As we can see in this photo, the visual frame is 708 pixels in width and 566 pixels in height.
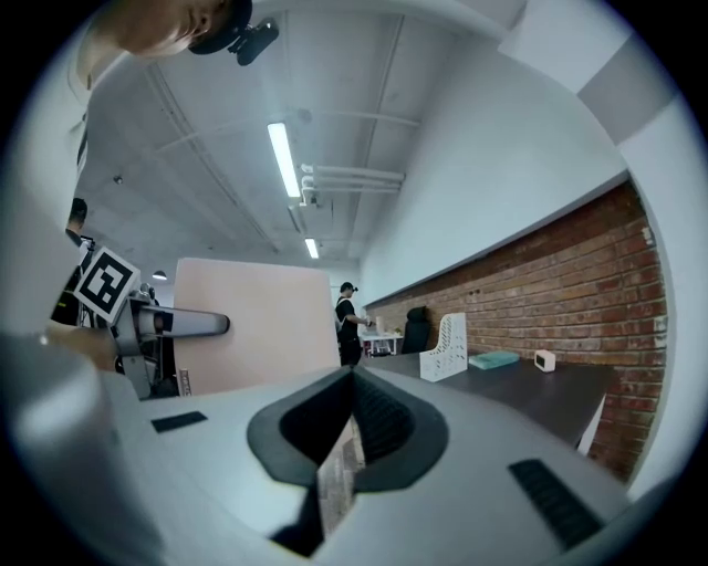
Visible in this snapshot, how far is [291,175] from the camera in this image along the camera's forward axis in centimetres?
192.0

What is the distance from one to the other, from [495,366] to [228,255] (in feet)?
23.217

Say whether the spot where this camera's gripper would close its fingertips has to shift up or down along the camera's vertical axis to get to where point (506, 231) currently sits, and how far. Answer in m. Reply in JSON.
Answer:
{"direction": "up", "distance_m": 0.331}

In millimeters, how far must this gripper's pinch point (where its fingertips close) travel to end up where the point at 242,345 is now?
165

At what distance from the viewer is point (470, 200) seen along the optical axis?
3.067 feet

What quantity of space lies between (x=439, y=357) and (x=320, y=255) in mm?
5465

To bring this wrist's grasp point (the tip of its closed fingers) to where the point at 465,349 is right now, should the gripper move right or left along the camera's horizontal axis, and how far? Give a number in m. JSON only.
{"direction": "right", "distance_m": 0.587}

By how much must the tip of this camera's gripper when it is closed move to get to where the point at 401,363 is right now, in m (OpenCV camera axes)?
(0.305, 0.488, 0.929)

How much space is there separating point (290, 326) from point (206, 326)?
11.4 centimetres

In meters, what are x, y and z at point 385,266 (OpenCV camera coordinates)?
(0.516, -0.290, 2.943)

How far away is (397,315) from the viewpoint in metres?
2.696

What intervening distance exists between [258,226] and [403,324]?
4.313 meters

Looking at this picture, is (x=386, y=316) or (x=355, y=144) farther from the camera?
(x=386, y=316)

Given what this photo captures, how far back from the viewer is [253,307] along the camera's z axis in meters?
0.207

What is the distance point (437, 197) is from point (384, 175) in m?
0.977

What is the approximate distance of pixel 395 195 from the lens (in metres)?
2.360

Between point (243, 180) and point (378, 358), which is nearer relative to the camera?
point (378, 358)

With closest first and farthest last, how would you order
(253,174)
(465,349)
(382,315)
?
(465,349), (253,174), (382,315)

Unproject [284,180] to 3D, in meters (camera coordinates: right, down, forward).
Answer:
(-1.010, -1.438, 2.003)

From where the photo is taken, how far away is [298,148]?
1.966 metres

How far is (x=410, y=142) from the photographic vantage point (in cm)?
168.3

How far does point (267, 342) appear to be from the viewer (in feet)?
0.679

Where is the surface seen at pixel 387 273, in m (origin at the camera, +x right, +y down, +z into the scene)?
(0.534, -0.163, 2.827)

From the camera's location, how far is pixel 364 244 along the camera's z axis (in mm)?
4868

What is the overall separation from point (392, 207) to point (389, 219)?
0.207 metres

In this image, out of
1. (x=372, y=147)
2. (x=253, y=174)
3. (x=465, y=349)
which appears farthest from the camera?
(x=253, y=174)

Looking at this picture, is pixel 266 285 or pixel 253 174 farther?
pixel 253 174
